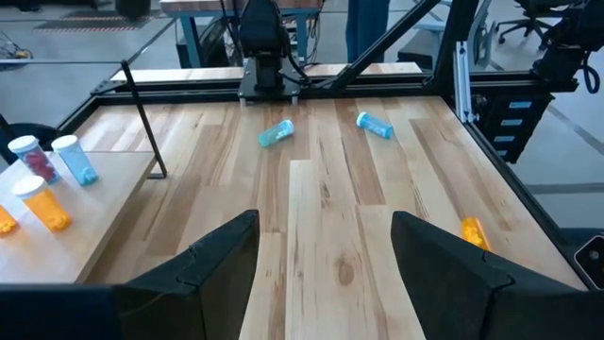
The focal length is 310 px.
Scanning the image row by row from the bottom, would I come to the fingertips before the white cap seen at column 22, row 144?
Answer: yes
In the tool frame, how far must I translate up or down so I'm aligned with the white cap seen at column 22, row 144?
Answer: 1.4 in down
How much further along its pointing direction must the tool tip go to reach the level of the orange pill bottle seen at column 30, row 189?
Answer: roughly 7.2 in
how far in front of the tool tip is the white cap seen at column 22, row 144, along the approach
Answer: roughly 9.7 in
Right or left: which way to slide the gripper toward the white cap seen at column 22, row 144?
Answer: left
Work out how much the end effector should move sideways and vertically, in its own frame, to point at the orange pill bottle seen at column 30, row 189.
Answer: 11.2 in left; 2.5 in down
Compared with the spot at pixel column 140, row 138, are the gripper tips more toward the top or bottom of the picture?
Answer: bottom
